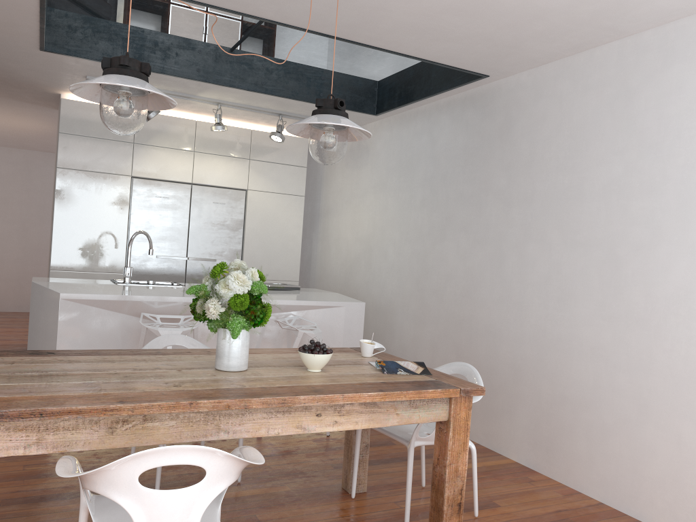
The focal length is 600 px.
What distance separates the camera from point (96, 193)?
551 centimetres

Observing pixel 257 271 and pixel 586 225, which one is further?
pixel 586 225

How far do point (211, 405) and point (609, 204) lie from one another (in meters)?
2.44

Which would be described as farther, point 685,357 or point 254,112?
point 254,112

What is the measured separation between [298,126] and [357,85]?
9.42ft

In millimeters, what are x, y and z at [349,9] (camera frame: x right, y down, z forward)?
(5, -1315, 3155)

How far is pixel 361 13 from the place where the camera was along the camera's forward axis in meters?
3.20

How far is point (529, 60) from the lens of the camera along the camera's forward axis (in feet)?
12.2

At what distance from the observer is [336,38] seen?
357 centimetres

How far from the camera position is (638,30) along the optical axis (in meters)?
3.16

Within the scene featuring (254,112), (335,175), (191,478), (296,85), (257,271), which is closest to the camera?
(257,271)

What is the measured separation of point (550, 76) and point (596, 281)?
1.32 m

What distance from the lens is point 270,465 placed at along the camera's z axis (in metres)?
3.42

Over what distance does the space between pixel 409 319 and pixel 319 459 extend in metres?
1.69

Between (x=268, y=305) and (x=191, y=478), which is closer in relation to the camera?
(x=268, y=305)

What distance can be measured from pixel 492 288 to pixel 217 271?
2317mm

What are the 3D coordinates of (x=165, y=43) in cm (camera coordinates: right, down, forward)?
(-138, -164, 456)

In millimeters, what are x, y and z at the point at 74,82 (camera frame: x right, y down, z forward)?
(-2287, -1491, 5038)

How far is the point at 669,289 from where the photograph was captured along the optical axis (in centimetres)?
295

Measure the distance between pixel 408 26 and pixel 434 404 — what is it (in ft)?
6.84

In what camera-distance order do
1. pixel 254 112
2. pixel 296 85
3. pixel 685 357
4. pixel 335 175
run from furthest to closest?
pixel 335 175 → pixel 254 112 → pixel 296 85 → pixel 685 357

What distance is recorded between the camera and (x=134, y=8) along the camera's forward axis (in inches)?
162

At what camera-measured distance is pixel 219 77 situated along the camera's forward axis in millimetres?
4761
